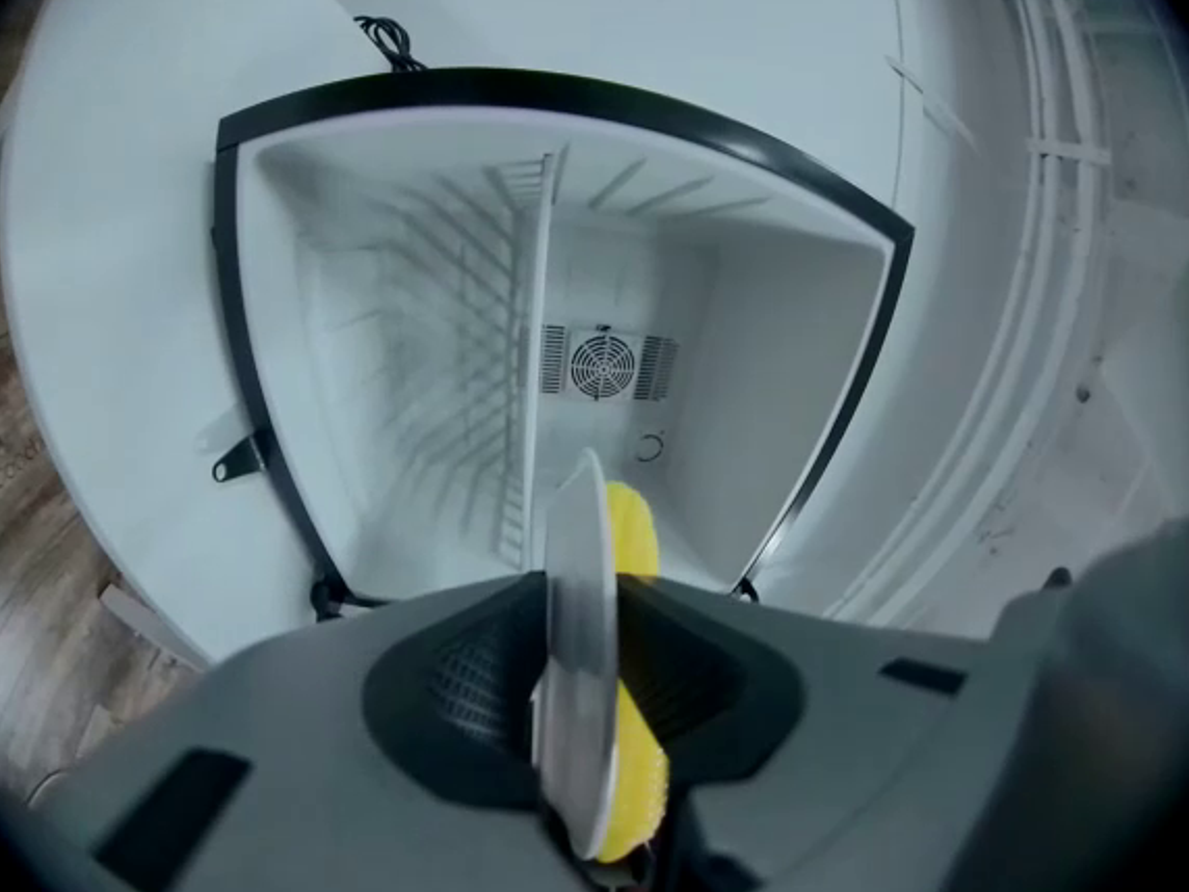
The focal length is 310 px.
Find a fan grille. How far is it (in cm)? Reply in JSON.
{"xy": [601, 369], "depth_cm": 38.2}
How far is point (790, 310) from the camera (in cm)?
25.0
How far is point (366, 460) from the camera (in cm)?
27.6
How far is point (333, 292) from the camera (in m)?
0.196
